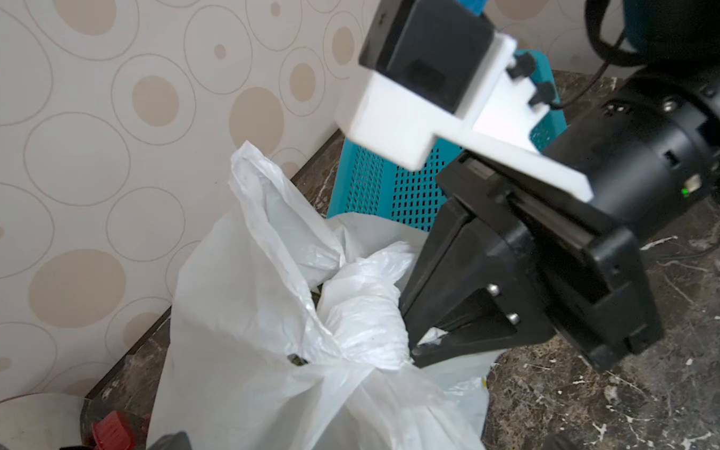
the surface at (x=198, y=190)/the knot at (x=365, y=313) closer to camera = the knot at (x=365, y=313)
